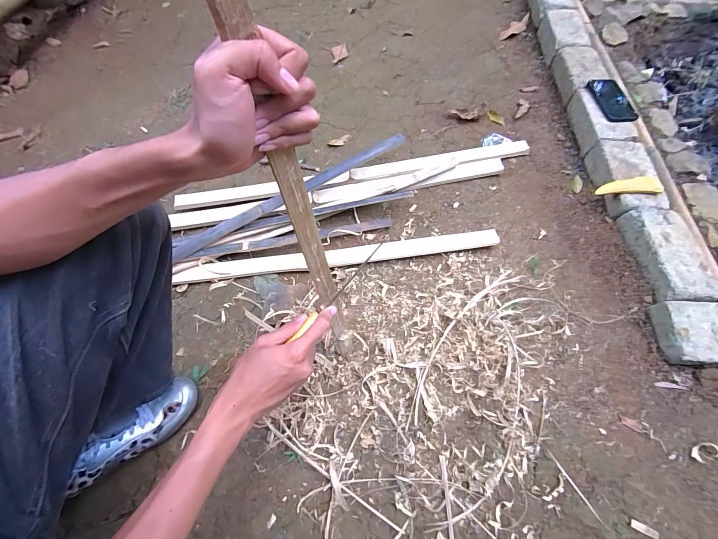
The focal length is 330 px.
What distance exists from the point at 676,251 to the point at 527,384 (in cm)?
41.3

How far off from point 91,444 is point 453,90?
3.898ft

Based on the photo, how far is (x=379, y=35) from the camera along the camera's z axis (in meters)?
1.227

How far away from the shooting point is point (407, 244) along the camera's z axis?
0.721m

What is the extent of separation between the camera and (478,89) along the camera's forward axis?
1.027 meters

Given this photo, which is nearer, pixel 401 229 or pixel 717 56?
pixel 401 229

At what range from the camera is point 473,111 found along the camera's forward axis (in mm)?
967

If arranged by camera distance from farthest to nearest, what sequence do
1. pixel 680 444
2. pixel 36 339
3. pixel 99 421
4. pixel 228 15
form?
pixel 680 444 > pixel 99 421 > pixel 36 339 > pixel 228 15

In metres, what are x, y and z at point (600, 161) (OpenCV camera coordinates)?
(0.589, -0.263, 0.811)

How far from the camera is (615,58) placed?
103.2 centimetres

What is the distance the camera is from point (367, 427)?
548 mm

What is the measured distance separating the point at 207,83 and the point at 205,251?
56.5 centimetres

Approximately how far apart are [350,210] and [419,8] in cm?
105.8

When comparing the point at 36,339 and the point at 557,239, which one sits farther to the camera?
the point at 557,239

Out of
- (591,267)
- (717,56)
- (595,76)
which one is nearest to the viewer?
(591,267)

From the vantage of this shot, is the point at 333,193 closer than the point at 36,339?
No

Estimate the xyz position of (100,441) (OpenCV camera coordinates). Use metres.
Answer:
(-0.372, 0.248, 0.478)

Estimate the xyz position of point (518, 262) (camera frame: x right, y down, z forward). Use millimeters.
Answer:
(343, -14, 715)

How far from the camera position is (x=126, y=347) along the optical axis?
0.390m

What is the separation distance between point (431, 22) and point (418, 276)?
1.069 metres

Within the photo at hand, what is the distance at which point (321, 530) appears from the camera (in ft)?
1.608

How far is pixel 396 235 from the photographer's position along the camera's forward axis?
29.94 inches

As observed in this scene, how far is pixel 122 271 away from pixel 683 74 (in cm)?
172.4
